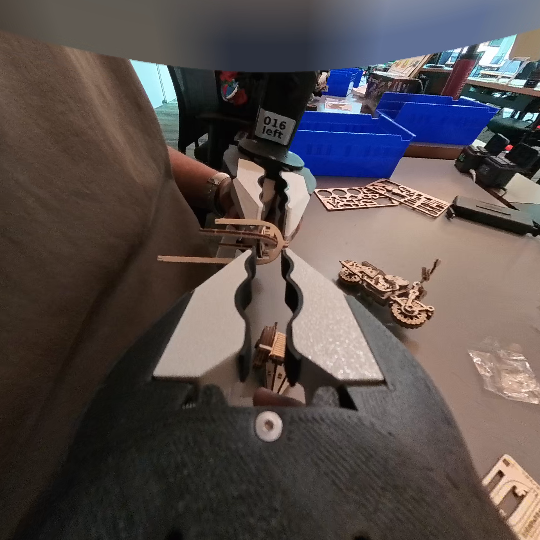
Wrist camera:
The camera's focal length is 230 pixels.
How much larger is the depth of the spot at pixel (501, 489) than that of the spot at pixel (377, 423)? [metres] No need to be exact.

0.12 metres

Say the depth of the spot at pixel (2, 470). [metres] No need to be exact.

0.10 metres

Note to self: check how much farther the spot at pixel (238, 191) is from the camera than the spot at pixel (65, 277). [metres] No need to be exact.

0.04 metres

Depth to the spot at pixel (528, 412), please. [metres] No need to be exact.

0.22 metres

